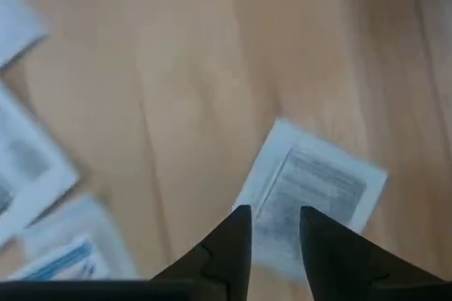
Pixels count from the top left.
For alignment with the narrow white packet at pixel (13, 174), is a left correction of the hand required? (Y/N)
Y
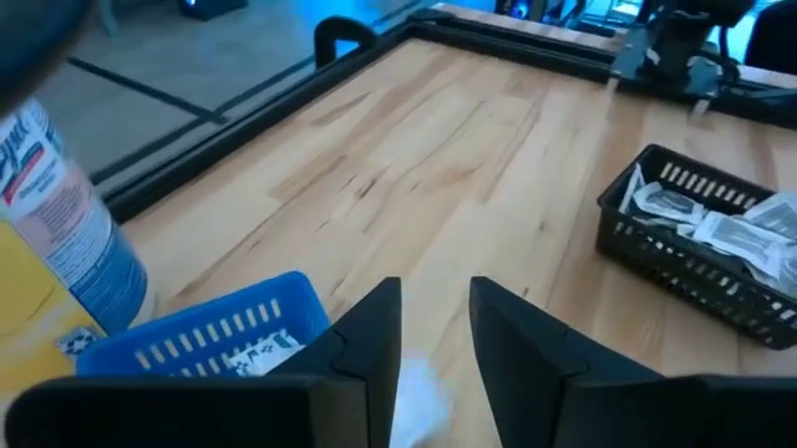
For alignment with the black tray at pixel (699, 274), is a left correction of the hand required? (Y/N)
N
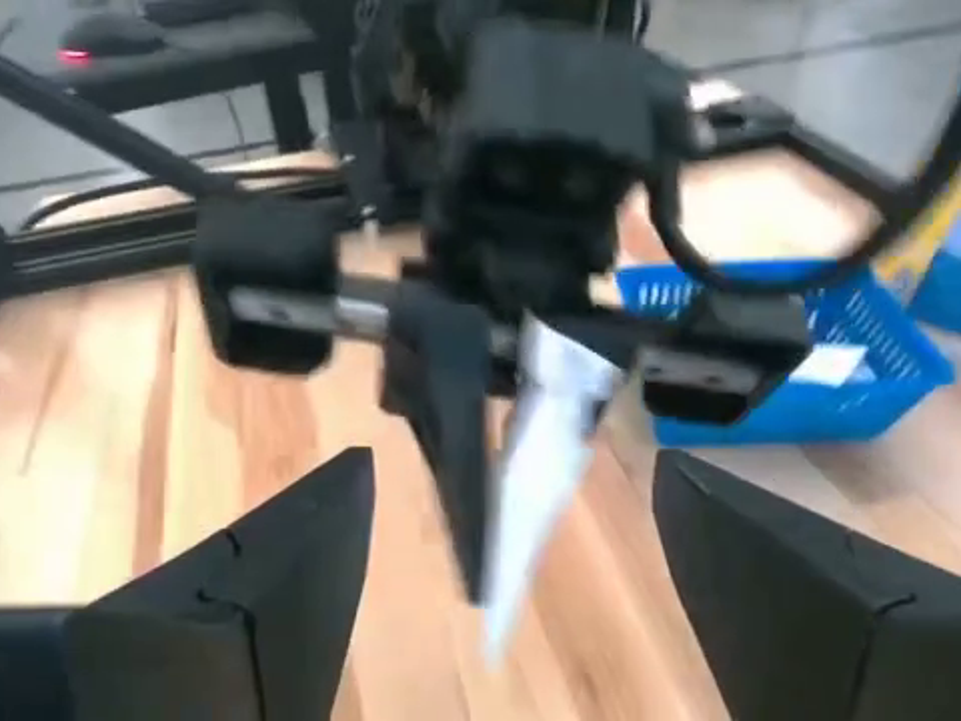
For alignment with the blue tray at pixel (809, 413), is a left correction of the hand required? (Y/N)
N
